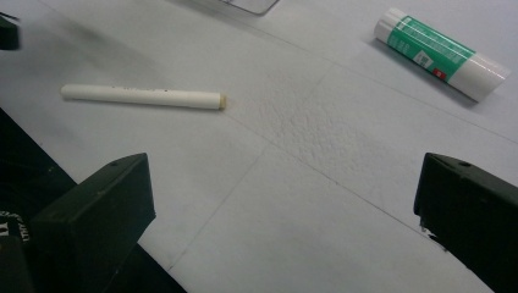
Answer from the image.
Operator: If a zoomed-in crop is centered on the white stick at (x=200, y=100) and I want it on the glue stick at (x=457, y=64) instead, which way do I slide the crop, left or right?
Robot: Right
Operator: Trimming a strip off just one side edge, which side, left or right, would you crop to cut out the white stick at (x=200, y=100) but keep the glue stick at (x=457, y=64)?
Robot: Left
